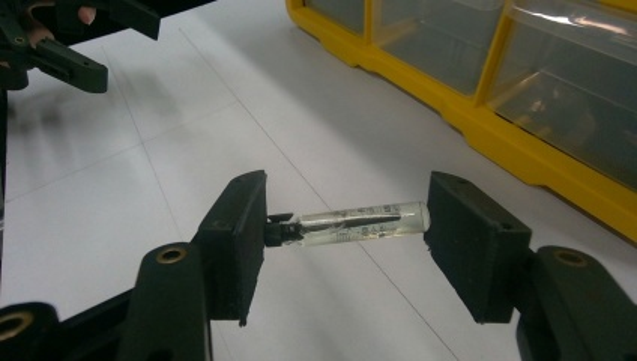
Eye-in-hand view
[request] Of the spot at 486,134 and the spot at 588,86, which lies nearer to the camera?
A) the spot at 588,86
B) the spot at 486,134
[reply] A)
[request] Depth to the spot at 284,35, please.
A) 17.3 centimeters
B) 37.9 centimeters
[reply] B)
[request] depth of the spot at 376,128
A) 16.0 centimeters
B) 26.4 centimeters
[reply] B)
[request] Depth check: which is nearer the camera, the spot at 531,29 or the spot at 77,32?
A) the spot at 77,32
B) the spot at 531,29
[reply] B)
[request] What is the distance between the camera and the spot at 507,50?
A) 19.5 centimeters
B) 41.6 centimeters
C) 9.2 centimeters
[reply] A)
